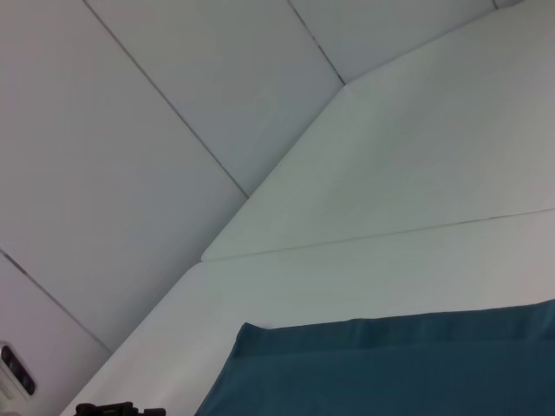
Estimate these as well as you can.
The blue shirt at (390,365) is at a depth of 41 cm.
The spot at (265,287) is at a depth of 68 cm.
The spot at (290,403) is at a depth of 45 cm.
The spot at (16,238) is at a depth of 85 cm.
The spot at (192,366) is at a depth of 64 cm.
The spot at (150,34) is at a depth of 102 cm.
